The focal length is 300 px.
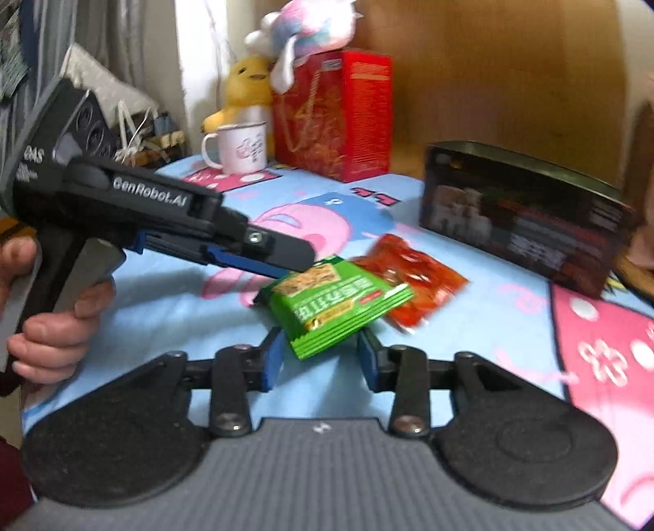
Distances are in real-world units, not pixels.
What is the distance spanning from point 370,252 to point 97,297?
0.645ft

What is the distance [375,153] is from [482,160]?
237 millimetres

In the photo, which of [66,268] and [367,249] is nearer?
[66,268]

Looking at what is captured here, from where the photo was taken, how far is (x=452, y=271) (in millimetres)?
210

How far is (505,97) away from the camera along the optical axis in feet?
1.019

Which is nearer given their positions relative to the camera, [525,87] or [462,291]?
[462,291]

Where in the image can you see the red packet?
[412, 278]

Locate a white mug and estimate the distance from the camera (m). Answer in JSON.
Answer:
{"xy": [241, 147], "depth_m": 0.470}

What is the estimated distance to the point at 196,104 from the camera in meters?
0.709

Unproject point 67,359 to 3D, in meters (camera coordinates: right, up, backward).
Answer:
(-0.147, -0.057, -0.126)

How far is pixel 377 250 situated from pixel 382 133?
27.9 cm

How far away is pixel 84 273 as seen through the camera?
0.128 meters

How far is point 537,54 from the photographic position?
240mm

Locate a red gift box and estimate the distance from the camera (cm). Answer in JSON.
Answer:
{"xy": [334, 114], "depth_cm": 39.3}

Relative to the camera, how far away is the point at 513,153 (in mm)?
285

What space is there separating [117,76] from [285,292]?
1370mm

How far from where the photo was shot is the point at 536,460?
0.119 ft

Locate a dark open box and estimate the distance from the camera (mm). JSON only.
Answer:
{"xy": [522, 217], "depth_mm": 209}

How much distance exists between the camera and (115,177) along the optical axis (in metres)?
0.104

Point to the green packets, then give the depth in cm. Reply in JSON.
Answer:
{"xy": [339, 302], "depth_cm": 14.6}

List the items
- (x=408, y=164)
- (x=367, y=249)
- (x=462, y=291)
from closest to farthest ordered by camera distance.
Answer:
(x=462, y=291), (x=367, y=249), (x=408, y=164)

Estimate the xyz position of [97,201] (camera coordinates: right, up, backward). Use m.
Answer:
(-0.092, 0.025, -0.100)
